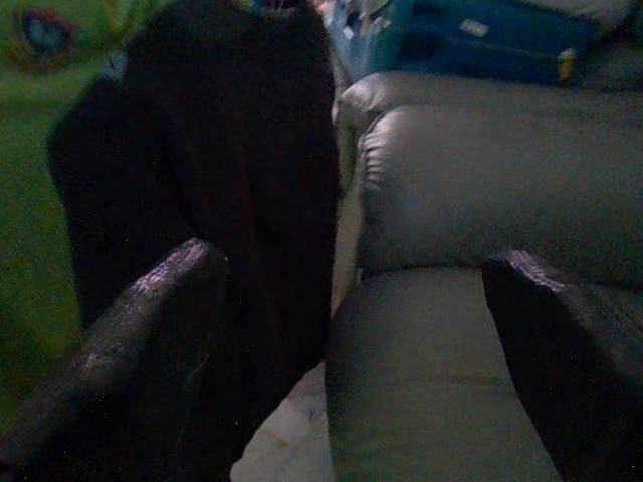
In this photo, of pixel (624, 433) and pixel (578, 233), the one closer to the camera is pixel (624, 433).
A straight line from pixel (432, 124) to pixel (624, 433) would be 46.8 cm long.
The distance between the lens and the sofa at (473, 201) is 46.0 cm.
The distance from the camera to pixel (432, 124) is 49.2 cm.
